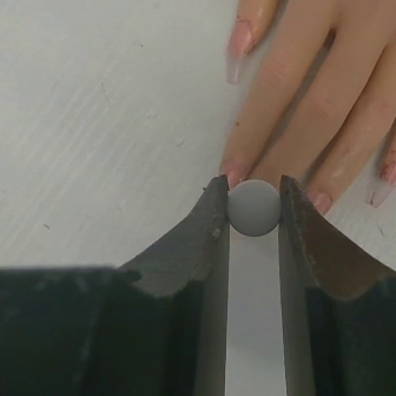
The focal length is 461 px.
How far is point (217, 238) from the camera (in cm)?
9.5
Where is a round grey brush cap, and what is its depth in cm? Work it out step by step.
Pixel: (256, 209)
Opposite edges: (253, 179), (253, 236)
Span in pixels = 236 − 179 = 57 px
Actual span ≈ 1.6 cm
Distance = focal length × actual span ÷ span in pixels = 461 × 1.6 ÷ 57 = 12.9 cm
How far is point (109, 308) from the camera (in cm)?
3.4
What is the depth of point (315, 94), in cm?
16.4
